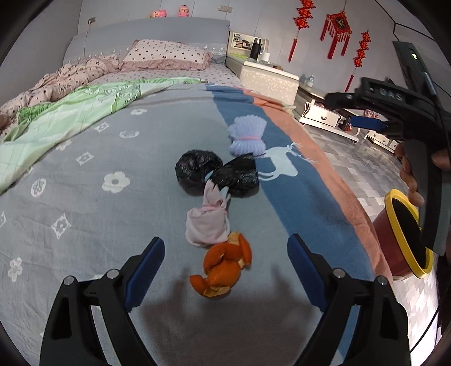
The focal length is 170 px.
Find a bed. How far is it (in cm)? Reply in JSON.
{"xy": [84, 197], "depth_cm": 19.5}
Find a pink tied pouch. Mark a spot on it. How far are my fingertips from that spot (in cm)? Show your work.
Where the fingertips would meet: at (225, 237), depth ≈ 13.1 cm
Pink tied pouch: at (207, 225), depth ≈ 17.1 cm
Ahead = object depth - fingertip depth = 17.1 - 13.1 = 4.0 cm
Right of the fingertips ≈ -1.8 cm
Down from the fingertips ≈ -0.1 cm
Straight-line distance = √(ahead² + right² + down²) = √(4.0² + (-1.8)² + (-0.1)²) = 4.4 cm
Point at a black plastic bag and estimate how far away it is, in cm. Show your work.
Location: (217, 176)
Opposite edges: (175, 171), (257, 175)
Span in pixels = √((257 - 175)² + (175 - 171)²) = 82 px
Real span ≈ 11.5 cm
Distance = focal length × real span / span in pixels = 170 × 11.5 / 82 = 23.8 cm
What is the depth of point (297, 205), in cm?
24.2
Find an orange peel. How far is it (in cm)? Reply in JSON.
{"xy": [223, 267], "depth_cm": 14.4}
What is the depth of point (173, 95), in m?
0.494
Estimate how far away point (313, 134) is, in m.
1.780
